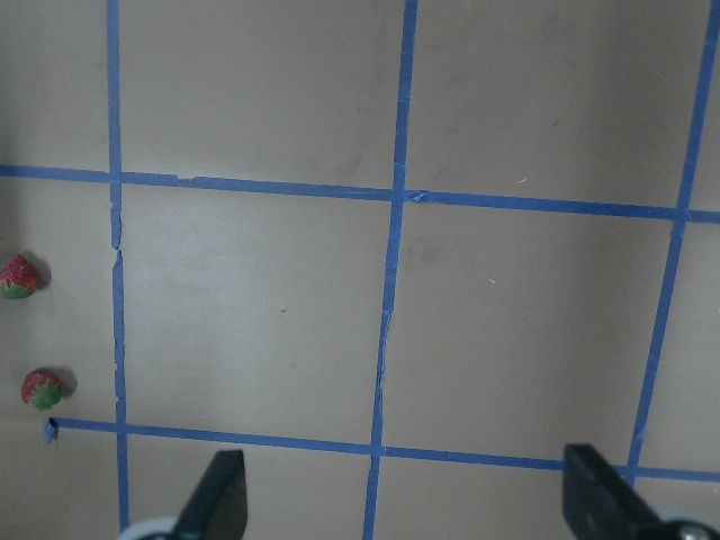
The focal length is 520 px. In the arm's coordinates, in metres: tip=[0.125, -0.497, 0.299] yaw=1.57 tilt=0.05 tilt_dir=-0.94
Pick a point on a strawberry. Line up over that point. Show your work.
Strawberry: at (41, 387)
Spot straight below the gripper: (393, 291)
Gap right in the image ≈ -0.319 m
Gap up in the image ≈ -0.080 m
Image right, in the arm's axes = (cos(yaw), sin(yaw)) = (cos(1.57), sin(1.57)) = (0.001, 1.000)
Image up, in the arm's axes = (-sin(yaw), cos(yaw)) = (-1.000, 0.001)
Move = gap right × image right + gap up × image up = -0.319 × (0.001, 1.000) + (-0.080) × (-1.000, 0.001) = (0.080, -0.319) m
Target = tip + move = (0.125, -0.497) + (0.080, -0.319) = (0.205, -0.816) m
Length of the move = √(0.080² + (-0.319)²) = 0.329 m
Lined up to begin with (within 0.02 m)? 0.329 ≥ 0.02, so no
